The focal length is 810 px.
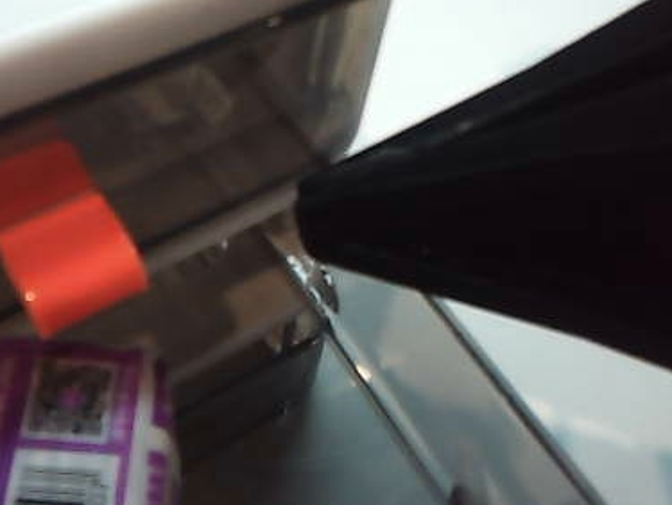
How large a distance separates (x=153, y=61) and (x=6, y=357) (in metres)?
0.04

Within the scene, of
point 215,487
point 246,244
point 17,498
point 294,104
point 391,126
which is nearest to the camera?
point 17,498

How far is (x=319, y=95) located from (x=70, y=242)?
0.05 m

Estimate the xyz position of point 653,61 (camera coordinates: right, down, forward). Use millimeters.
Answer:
(38, -23, 102)

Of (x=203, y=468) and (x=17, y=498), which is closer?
(x=17, y=498)

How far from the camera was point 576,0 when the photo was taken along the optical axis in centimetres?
35.2

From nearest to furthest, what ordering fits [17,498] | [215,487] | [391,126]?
[17,498]
[215,487]
[391,126]

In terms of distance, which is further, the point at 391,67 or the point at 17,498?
the point at 391,67

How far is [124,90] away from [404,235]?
0.04 m

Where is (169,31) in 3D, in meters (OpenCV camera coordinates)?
(-0.021, -0.028, 0.101)

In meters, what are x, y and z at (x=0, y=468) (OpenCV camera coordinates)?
(-0.039, 0.025, 0.094)

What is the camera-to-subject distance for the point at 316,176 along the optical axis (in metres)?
0.12

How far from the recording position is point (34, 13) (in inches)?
3.55

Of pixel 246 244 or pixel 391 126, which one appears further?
pixel 391 126

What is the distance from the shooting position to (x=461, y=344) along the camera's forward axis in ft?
0.83

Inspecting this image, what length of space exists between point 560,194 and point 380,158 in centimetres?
2.4

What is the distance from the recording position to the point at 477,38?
0.33 meters

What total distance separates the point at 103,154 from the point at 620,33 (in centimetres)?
7.3

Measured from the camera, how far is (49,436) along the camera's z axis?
0.10 meters

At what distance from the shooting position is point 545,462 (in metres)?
0.24

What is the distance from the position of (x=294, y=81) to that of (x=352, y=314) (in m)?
0.14

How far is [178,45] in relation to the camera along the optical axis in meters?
0.10

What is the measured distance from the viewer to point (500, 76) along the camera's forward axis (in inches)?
12.64
